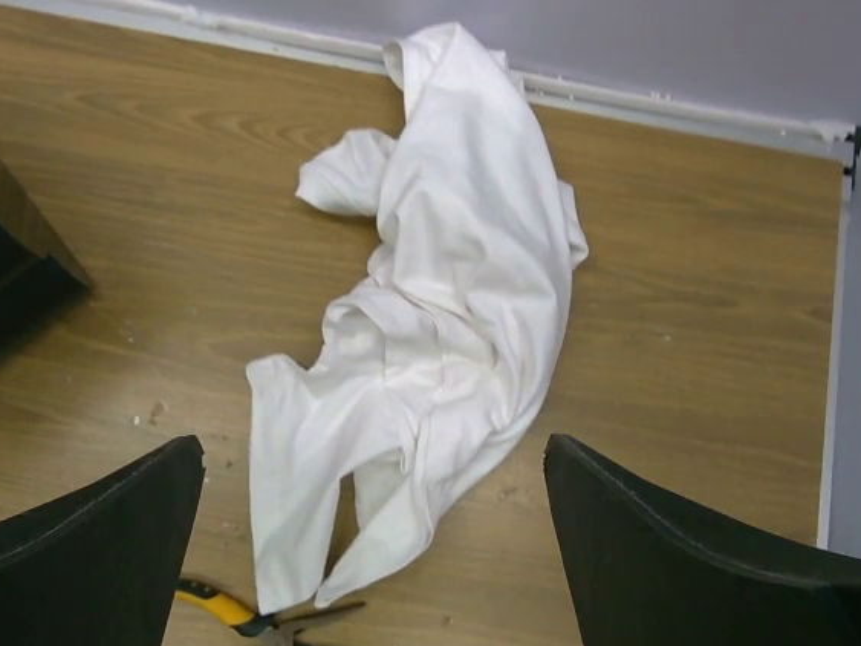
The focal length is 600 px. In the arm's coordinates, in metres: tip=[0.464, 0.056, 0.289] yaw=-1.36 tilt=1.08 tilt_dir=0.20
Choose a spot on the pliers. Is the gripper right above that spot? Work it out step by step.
Pliers: pixel (277, 634)
Spot straight below the gripper: (381, 480)
Gap right in the image ≈ -0.068 m
Gap up in the image ≈ -0.097 m
Image right, in the arm's axes = (cos(yaw), sin(yaw)) = (cos(-1.36), sin(-1.36)) = (0.209, -0.978)
Image up, in the arm's axes = (-sin(yaw), cos(yaw)) = (0.978, 0.209)
Move = gap right × image right + gap up × image up = -0.068 × (0.209, -0.978) + (-0.097) × (0.978, 0.209) = (-0.109, 0.046) m
Goal = tip + move = (0.464, 0.056) + (-0.109, 0.046) = (0.355, 0.102) m
Length of the move = √((-0.109)² + 0.046²) = 0.118 m
Lined up (within 0.02 m)? 0.118 ≥ 0.02, so no
